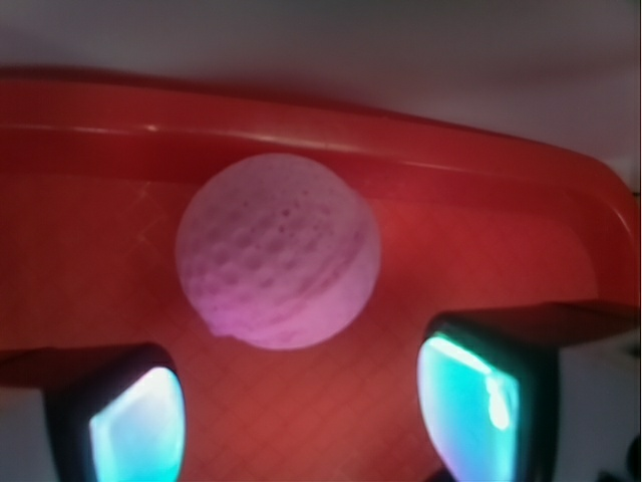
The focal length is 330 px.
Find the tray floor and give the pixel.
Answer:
(502, 251)

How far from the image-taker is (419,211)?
119mm

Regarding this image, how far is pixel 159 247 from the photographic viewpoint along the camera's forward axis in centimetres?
10.4
